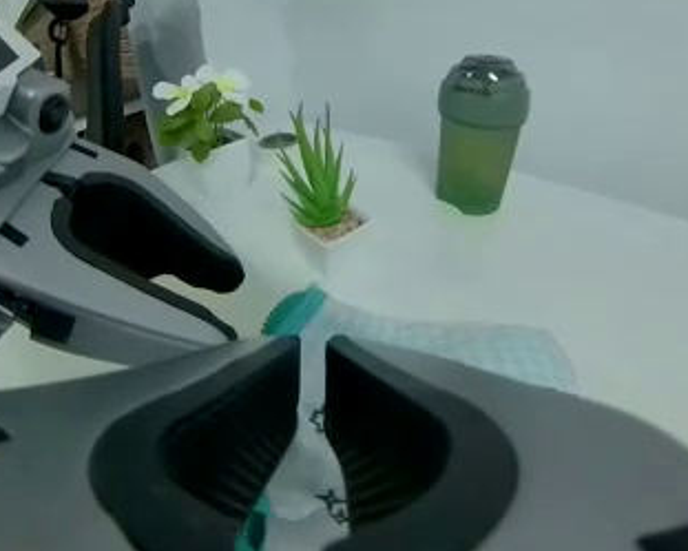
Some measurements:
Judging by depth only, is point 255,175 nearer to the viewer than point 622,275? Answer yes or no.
no
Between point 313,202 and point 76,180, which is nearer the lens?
point 76,180
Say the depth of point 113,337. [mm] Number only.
107
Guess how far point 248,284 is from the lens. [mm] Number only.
277
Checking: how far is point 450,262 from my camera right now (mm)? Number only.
294
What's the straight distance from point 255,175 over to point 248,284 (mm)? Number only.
197
